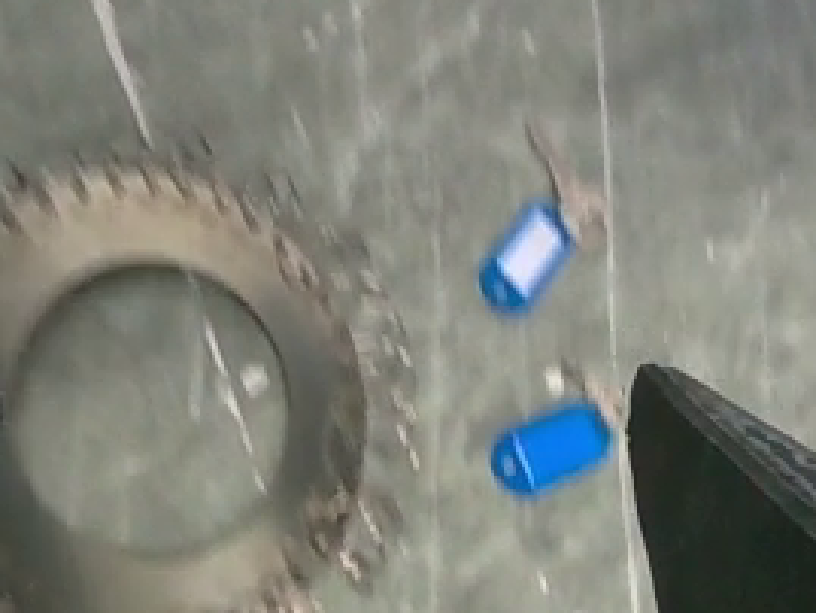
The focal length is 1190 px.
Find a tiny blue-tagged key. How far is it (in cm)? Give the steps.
Location: (562, 444)
Edge pixels: (535, 415), (567, 480)
Apparent span = sqrt((567 - 535)^2 + (480 - 415)^2) = 72 px
Actual span ≈ 2.4 cm
Depth = focal length * actual span / apparent span = 1190 * 2.4 / 72 = 39.7 cm
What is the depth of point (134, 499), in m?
0.338
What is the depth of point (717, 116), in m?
0.492
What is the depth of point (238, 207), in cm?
36.9
